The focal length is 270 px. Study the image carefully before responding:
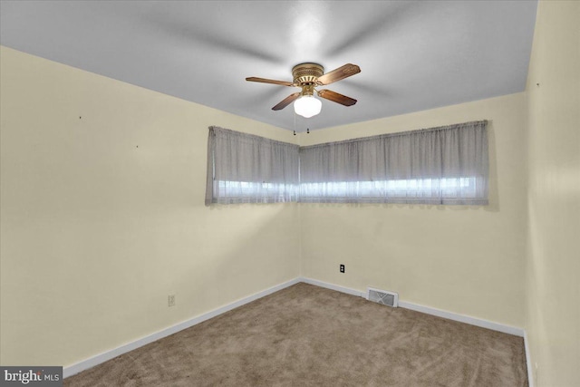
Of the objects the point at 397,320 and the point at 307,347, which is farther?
the point at 397,320

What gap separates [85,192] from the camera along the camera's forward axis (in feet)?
7.51

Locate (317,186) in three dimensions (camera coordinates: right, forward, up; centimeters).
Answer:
(44, 429, 11)

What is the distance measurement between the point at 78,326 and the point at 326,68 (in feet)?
9.71

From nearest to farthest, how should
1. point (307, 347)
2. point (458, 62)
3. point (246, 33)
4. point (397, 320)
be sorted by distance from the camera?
point (246, 33) → point (458, 62) → point (307, 347) → point (397, 320)

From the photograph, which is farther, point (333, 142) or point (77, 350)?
point (333, 142)

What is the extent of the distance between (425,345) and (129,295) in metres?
2.83

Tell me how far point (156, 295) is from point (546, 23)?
345 cm

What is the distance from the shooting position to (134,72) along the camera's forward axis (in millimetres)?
2334

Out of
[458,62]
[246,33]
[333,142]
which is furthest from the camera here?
[333,142]

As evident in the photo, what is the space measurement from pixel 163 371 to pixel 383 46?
3031 millimetres

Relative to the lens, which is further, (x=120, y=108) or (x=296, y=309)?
(x=296, y=309)

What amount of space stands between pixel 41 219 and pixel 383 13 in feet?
9.10

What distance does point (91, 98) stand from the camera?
233 centimetres

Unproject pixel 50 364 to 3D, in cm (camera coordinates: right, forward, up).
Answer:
(-186, 210, -133)

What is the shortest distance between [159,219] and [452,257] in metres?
3.25

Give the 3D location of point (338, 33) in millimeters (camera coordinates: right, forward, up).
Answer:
(313, 1752, 1028)

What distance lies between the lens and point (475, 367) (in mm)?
2260

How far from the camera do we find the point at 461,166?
3.04 meters

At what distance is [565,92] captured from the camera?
925 mm

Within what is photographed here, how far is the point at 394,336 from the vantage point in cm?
275

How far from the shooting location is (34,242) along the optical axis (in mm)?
2045

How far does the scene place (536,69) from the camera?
1692mm
